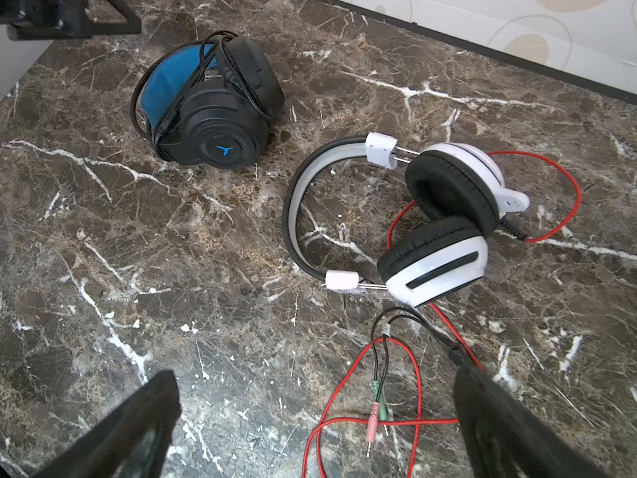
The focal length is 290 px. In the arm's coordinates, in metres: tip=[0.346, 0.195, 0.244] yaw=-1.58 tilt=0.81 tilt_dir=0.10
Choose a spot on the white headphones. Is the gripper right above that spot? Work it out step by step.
White headphones: pixel (436, 261)
Spot straight below the gripper: (341, 343)
Offset right in the picture: about 0.082 m
Offset up in the picture: about 0.063 m
Picture right, in the arm's axes = (cos(yaw), sin(yaw)) = (cos(-1.58), sin(-1.58)) = (-0.009, -1.000)
Picture up, in the arm's axes = (-sin(yaw), cos(yaw)) = (1.000, -0.009)
Move = offset right * picture right + offset up * picture up = 0.082 * (-0.009, -1.000) + 0.063 * (1.000, -0.009) = (0.062, -0.083) m
Goal = tip + move = (0.346, 0.195) + (0.062, -0.083) = (0.408, 0.112) m
Length of the move = sqrt(0.062^2 + (-0.083)^2) = 0.104 m
Lined up (within 0.02 m)? 0.104 >= 0.02, so no
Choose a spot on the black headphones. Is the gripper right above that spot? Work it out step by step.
Black headphones: pixel (209, 123)
Spot straight below the gripper: (341, 343)
Offset right in the picture: about -0.131 m
Offset up in the picture: about 0.212 m
Picture right, in the arm's axes = (cos(yaw), sin(yaw)) = (cos(-1.58), sin(-1.58)) = (-0.009, -1.000)
Picture up, in the arm's axes = (-sin(yaw), cos(yaw)) = (1.000, -0.009)
Move = offset right * picture right + offset up * picture up = -0.131 * (-0.009, -1.000) + 0.212 * (1.000, -0.009) = (0.213, 0.129) m
Goal = tip + move = (0.346, 0.195) + (0.213, 0.129) = (0.559, 0.324) m
Length of the move = sqrt(0.213^2 + 0.129^2) = 0.249 m
Lined up (within 0.02 m)? 0.249 >= 0.02, so no
